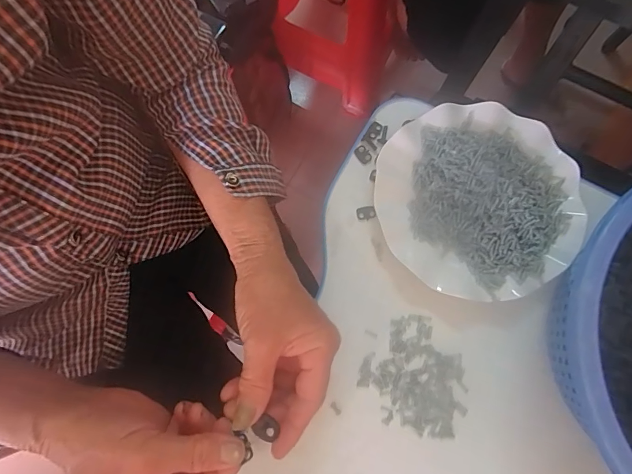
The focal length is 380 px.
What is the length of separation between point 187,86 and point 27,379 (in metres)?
0.26

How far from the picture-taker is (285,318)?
272mm

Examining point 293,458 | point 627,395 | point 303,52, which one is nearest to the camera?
point 627,395

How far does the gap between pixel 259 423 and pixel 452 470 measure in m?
0.18

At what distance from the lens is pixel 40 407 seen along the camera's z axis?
26.0 cm

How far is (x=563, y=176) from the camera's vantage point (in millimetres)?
357

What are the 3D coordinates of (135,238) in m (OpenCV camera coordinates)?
(-0.176, 0.001, 0.374)

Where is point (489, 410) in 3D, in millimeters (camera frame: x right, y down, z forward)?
(150, 151, 333)

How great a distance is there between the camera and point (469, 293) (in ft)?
1.12

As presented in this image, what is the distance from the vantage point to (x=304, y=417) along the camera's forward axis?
0.27 m

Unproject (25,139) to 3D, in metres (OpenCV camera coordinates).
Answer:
(-0.162, -0.054, 0.214)

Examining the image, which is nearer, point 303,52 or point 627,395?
point 627,395

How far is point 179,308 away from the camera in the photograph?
0.50m

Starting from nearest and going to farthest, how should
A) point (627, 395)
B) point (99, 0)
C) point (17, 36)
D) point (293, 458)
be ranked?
point (17, 36) < point (99, 0) < point (627, 395) < point (293, 458)

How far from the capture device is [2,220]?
261 mm

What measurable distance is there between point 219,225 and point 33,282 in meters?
0.15

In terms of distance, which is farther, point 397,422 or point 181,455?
point 397,422

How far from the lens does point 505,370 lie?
33.6 centimetres

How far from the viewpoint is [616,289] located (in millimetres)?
286

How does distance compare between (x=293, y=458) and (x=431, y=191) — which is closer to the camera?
(x=293, y=458)

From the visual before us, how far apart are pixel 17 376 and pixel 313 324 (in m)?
0.22

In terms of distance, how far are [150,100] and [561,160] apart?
377mm

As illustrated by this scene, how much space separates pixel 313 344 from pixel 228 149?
172 millimetres
